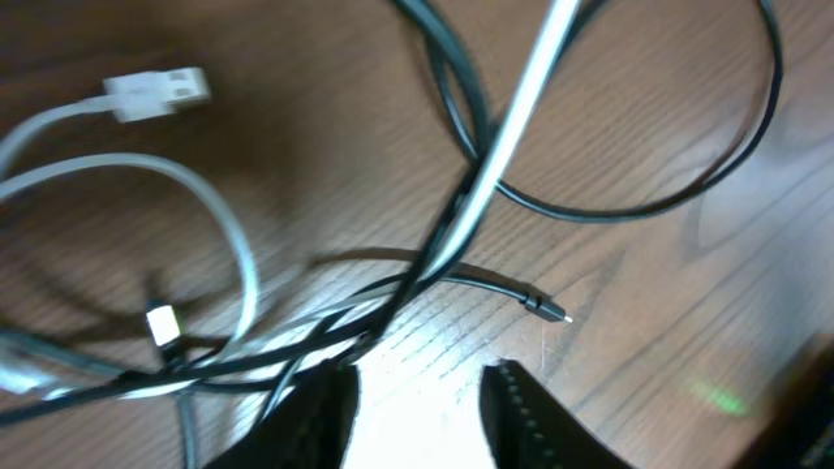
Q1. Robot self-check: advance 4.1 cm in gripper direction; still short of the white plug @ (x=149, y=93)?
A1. yes

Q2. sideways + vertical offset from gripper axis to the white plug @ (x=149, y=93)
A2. The in-plane displacement from the gripper axis to the white plug @ (x=149, y=93) amounts to 8.9 cm left and 5.3 cm up.

